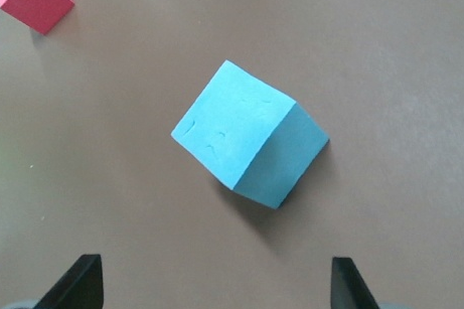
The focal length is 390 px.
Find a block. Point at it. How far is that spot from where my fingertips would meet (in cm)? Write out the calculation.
Where the fingertips would meet: pixel (220, 265), depth ~ 16.4 cm
Block: pixel (245, 129), depth ~ 21.8 cm
Forward = object depth - fingertip depth = 21.8 - 16.4 = 5.4 cm
Right of the fingertips ~ 1.0 cm
Down from the fingertips ~ -5.6 cm
Total distance = sqrt(forward**2 + right**2 + down**2) = sqrt(5.4**2 + 1.0**2 + (-5.6)**2) = 7.8 cm
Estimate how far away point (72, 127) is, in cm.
39.8
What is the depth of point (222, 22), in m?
0.35
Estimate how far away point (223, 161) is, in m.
0.22
